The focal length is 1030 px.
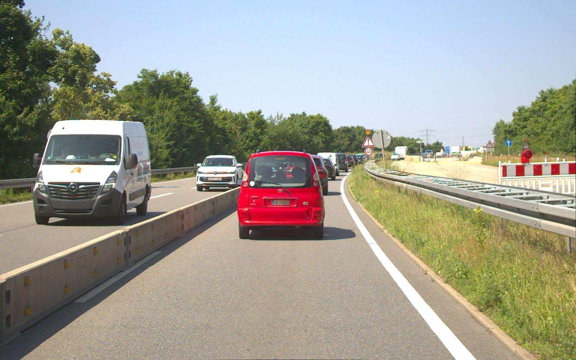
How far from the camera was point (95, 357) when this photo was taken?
26.1 ft

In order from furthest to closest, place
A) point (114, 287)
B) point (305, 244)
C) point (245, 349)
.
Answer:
point (305, 244) > point (114, 287) > point (245, 349)

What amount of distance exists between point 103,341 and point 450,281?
5.20 m

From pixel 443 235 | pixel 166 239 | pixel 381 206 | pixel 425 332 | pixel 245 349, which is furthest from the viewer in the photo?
pixel 381 206

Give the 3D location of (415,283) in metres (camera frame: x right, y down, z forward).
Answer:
(1.58, 1.30, 12.53)

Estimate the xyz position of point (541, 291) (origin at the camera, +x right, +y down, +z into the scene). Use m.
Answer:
(2.48, 1.11, 9.98)

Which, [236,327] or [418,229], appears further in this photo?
[418,229]

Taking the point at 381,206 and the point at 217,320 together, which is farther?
the point at 381,206

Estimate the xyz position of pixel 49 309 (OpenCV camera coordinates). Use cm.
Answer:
(-218, 122, 949)

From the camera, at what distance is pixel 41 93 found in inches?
1956

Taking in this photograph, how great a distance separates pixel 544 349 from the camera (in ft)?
25.7

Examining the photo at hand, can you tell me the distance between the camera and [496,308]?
9785 millimetres

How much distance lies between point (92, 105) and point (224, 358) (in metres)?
59.1

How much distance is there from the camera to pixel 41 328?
29.5 ft

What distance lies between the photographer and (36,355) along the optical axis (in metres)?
7.93

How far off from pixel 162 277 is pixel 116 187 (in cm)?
1132

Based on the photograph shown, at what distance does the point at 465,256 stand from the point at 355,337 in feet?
16.0

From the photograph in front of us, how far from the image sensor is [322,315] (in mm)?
10052

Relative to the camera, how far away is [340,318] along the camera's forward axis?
990 cm

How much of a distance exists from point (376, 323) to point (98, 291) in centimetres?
360

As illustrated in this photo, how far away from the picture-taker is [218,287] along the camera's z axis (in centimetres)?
1210

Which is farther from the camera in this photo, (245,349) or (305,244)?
(305,244)

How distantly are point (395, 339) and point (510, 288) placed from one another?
1.91 meters
